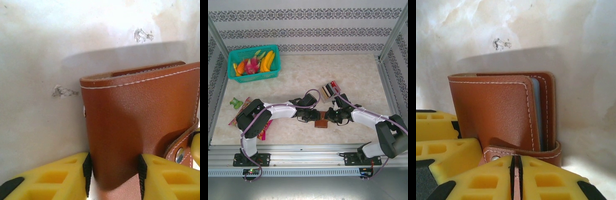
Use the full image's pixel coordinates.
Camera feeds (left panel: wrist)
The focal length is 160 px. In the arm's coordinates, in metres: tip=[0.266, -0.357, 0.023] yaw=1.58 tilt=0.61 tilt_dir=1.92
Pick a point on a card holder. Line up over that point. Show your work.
Card holder: pixel (142, 121)
Spot straight below the gripper: (115, 161)
Offset right in the image ≈ 0.010 m
Offset up in the image ≈ 0.026 m
Image right, in the arm's axes = (cos(yaw), sin(yaw)) = (cos(1.58), sin(1.58)) = (-0.009, 1.000)
Image up, in the arm's axes = (-sin(yaw), cos(yaw)) = (-1.000, -0.009)
Move = offset right · image right + offset up · image up = 0.010 · (-0.009, 1.000) + 0.026 · (-1.000, -0.009) = (-0.026, 0.010) m
Target = tip + move = (0.266, -0.357) + (-0.026, 0.010) = (0.240, -0.347) m
Distance to move = √((-0.026)² + 0.010²) = 0.028 m
Lined up to begin with (within 0.02 m)? 0.028 ≥ 0.02, so no
